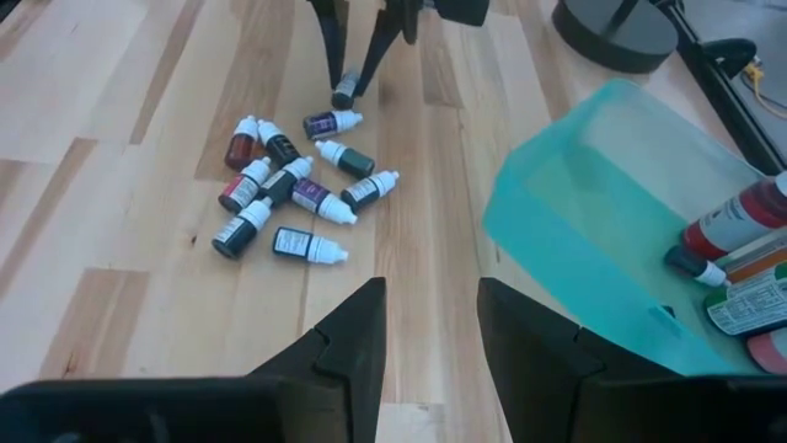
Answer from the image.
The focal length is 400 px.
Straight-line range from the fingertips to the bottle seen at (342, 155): 21 centimetres.
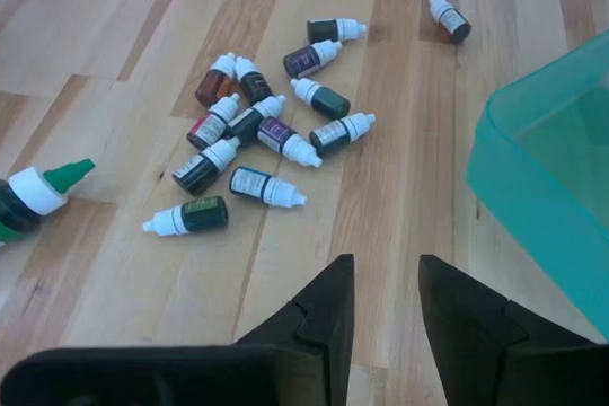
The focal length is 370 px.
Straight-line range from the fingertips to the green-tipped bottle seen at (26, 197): 22 centimetres.
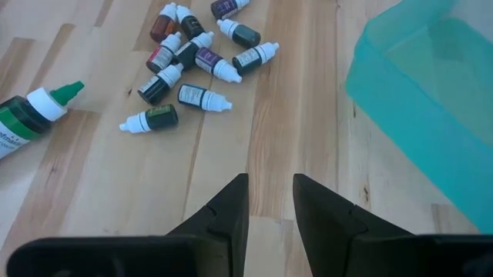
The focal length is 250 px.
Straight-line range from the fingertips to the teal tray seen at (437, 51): 26 centimetres.
